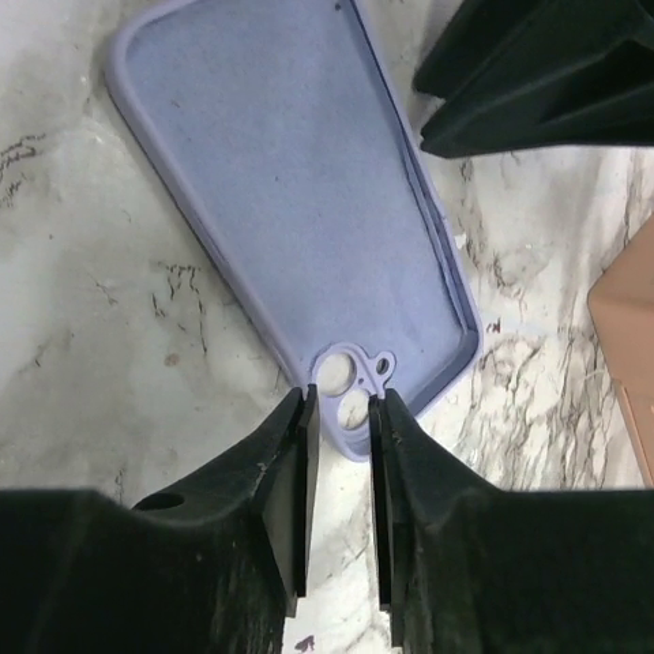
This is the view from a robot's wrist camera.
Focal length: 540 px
### If the gripper were to line up with the lilac case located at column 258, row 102, would it shift left or right? Reply in plain English.
Pretty sure it's left.

